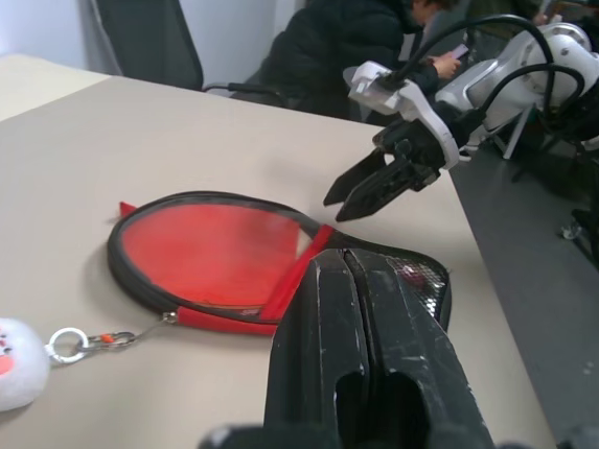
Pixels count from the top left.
<question>pixel x=591, y=146 further than 600mm from cam</question>
<answer>No</answer>
<question>Tell me how far into the scene pixel x=376, y=97 sits, measured from the camera.</question>
<answer>343mm</answer>
<question>Which object, pixel x=197, y=233 or pixel x=346, y=302, has more distance to the camera?</question>
<answer>Pixel x=197, y=233</answer>
<question>Guess how far pixel x=512, y=105 is from the lens.</question>
<answer>336mm</answer>
<question>How distant is pixel x=108, y=284 from pixel x=512, y=105?</question>
<answer>362mm</answer>
<question>Tell me how far into the scene pixel x=108, y=284 sits, measured from the camera.</question>
<answer>339mm</answer>
<question>Tell me the distance from the camera to pixel x=314, y=220.</question>
<answer>426mm</answer>
